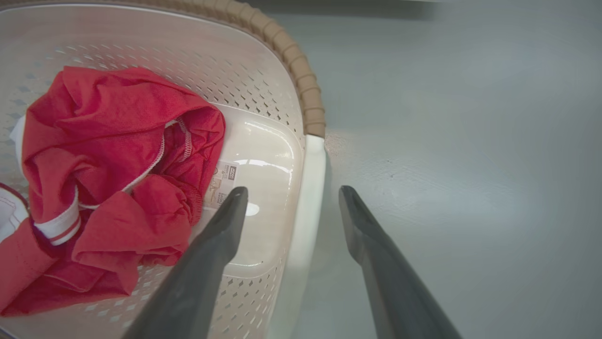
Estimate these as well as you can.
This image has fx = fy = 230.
distance from camera to pixel x=194, y=145 (mm) = 203
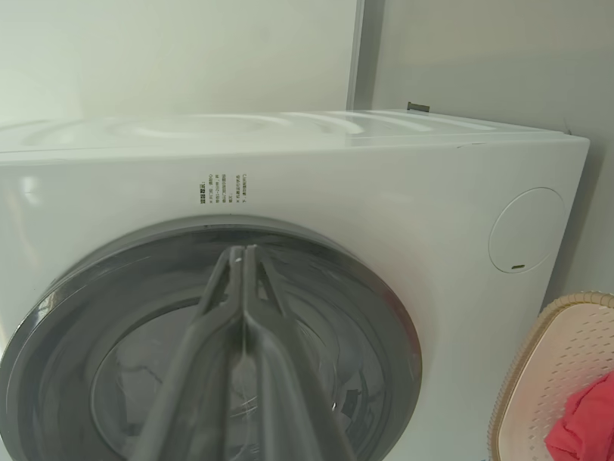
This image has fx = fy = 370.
distance from camera to pixel x=0, y=233 (mm) = 313
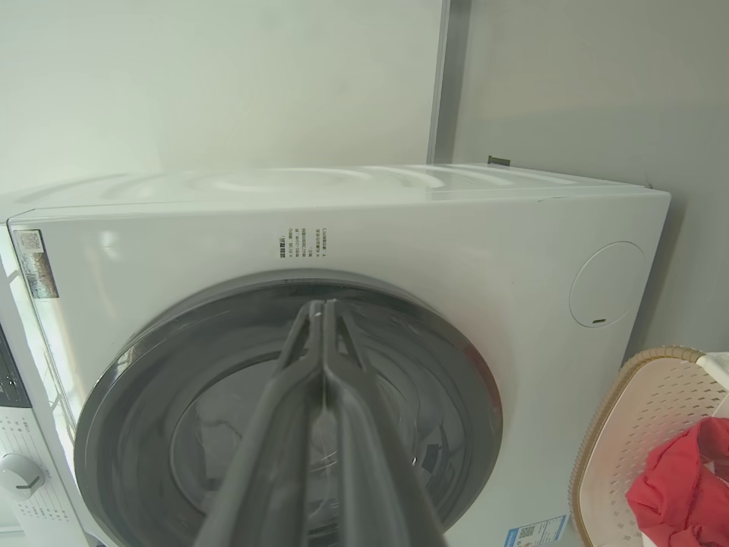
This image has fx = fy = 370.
distance from camera to pixel x=590, y=172 (mm) = 588
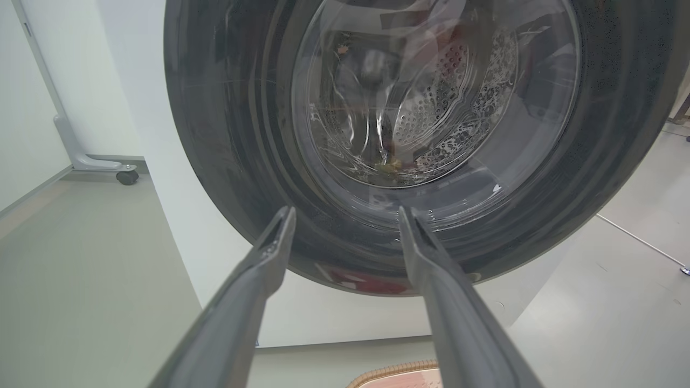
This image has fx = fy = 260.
distance from camera to pixel x=238, y=237 (mm) = 350
